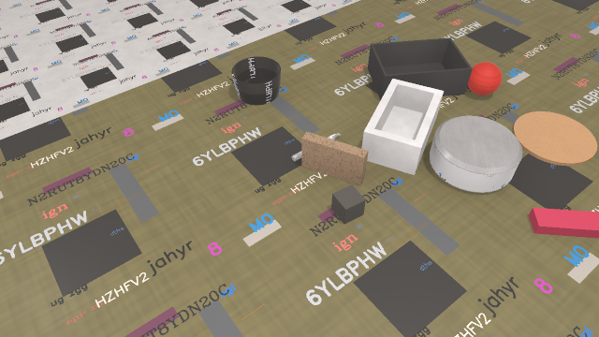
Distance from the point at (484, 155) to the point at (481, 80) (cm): 13.8 centimeters
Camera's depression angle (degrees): 46°
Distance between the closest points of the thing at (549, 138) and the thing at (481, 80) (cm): 4.4 centimeters
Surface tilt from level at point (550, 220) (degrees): 0°
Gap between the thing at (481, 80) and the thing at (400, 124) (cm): 6.1 centimeters
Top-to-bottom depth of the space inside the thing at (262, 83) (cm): 2.8 centimeters
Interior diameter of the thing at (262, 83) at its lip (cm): 5.6 centimeters
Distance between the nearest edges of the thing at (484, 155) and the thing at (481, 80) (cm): 7.2 centimeters
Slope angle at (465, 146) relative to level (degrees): 0°
